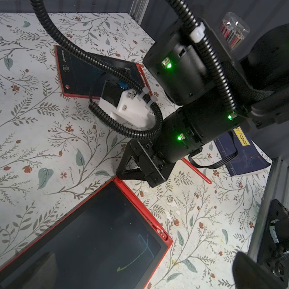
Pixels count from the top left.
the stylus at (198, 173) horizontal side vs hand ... right
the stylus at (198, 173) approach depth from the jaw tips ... 11.5 inches
